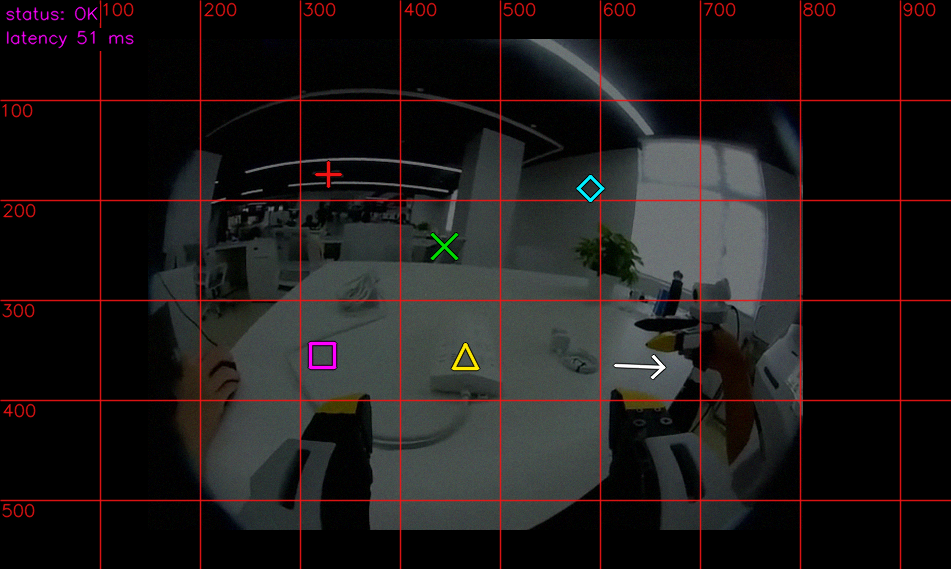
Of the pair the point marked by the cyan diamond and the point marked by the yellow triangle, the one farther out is the point marked by the cyan diamond.
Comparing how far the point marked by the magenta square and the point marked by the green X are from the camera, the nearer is the point marked by the magenta square.
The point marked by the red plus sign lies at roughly 392cm from the camera.
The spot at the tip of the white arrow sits 36cm from the camera.
